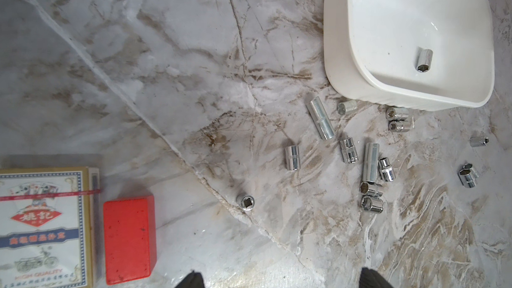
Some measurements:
An arm moving in from the image's left side grabs the first object it reaches horizontally. Which is it, the red block at pixel (x=129, y=215) or the short socket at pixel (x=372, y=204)? The red block
Suppose the picture were reflected as in a mirror. Where would the gripper sit relative to the short socket, right or left? Right
A gripper starting at the camera moves straight at a fixed speed. Which of the red block at pixel (x=129, y=215) or the short socket takes more time to reach? The short socket
Is the gripper's horizontal pixel coordinate larger or smaller than the red block at pixel (x=129, y=215)'s, when x is measured from the left edge of the camera image? Larger
